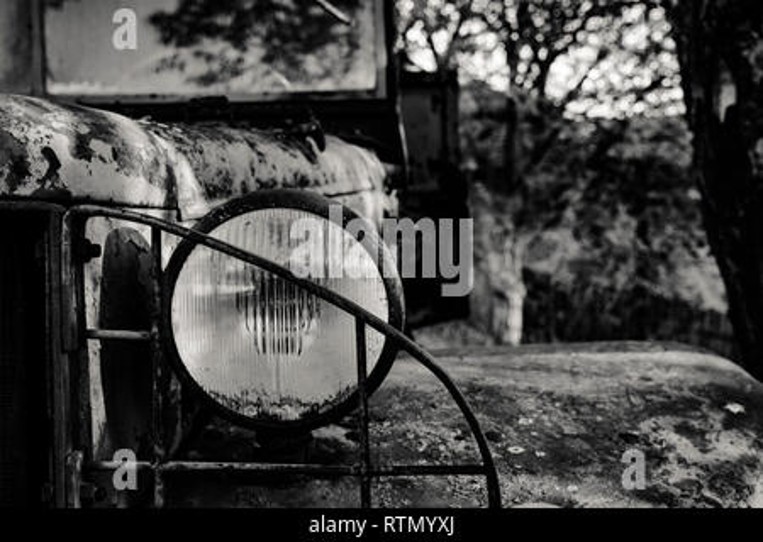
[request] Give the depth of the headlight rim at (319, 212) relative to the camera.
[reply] About 105.1 centimeters.
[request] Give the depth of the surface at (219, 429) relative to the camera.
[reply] About 127.4 centimeters.
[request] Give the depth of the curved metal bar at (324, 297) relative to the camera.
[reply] About 102.1 centimeters.
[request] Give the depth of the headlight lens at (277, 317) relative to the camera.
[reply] About 104.3 centimeters.
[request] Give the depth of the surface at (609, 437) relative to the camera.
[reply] About 126.7 centimeters.
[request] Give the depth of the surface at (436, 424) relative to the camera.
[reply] About 129.5 centimeters.
